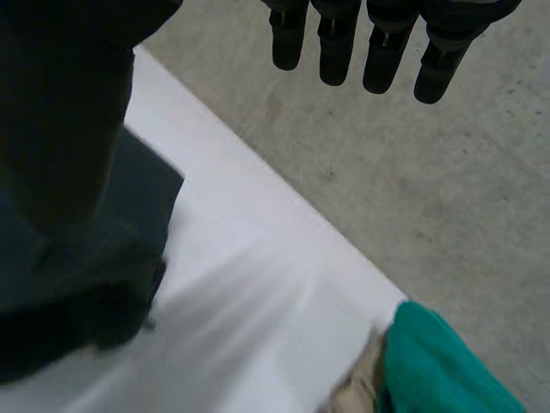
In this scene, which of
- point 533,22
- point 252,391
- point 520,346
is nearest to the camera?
point 252,391

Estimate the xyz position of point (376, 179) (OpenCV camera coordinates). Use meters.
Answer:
(0.197, -0.046, 0.637)

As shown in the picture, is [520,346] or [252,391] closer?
[252,391]

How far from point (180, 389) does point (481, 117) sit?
57.1 cm

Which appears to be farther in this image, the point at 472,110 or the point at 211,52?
the point at 211,52

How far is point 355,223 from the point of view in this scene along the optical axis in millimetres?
675

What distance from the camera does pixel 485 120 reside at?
1.769ft

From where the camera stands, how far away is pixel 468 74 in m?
0.535

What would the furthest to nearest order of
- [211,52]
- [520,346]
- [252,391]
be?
[211,52], [520,346], [252,391]

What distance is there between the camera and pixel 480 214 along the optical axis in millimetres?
572

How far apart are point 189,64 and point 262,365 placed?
0.664m

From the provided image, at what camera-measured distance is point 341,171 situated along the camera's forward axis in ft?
2.179

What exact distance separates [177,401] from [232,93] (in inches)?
24.07

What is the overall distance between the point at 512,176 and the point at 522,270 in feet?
0.527

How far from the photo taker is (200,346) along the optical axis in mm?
315

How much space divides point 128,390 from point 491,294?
60.1 cm

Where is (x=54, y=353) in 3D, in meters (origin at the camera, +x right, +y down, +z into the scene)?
(-0.154, 0.106, 0.237)

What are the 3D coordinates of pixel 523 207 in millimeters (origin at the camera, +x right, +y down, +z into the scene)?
(407, 7, 543)

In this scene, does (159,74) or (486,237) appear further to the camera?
(159,74)

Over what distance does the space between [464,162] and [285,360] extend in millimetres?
440

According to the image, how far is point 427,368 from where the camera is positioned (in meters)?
0.327

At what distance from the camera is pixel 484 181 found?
55.9cm

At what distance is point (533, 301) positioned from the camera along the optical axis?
56.6 centimetres
